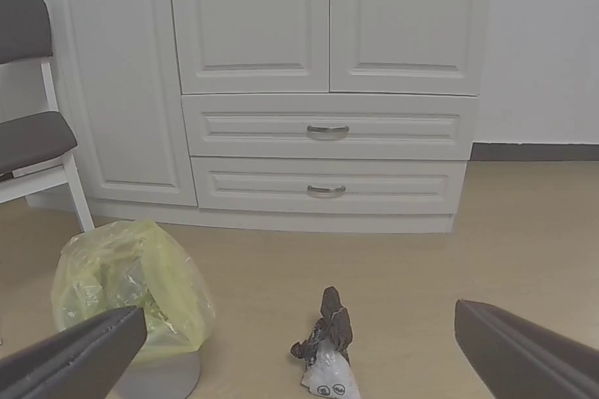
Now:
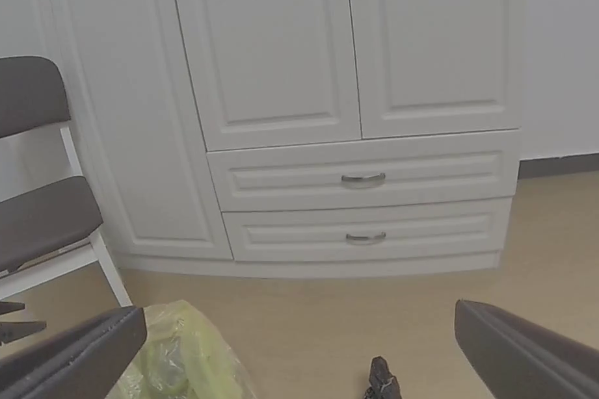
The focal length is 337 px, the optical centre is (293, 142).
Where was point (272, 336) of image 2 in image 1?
[230, 278]
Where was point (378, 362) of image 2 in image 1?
[330, 292]
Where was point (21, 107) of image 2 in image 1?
[6, 38]
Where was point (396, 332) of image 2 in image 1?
[349, 279]
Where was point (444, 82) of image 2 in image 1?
[409, 45]
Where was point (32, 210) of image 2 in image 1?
[7, 134]
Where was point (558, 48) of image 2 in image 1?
[524, 39]
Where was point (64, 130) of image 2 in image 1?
[44, 65]
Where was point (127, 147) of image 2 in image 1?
[104, 87]
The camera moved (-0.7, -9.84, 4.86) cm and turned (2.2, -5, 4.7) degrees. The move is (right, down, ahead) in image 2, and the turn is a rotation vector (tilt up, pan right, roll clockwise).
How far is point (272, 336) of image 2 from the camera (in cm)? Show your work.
Match in image 1: (230, 278)
Lens distortion: too large to triangulate
Depth ~ 79.7 cm
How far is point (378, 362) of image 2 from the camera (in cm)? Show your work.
Match in image 1: (330, 292)
Lens distortion: too large to triangulate
Depth ~ 52.7 cm
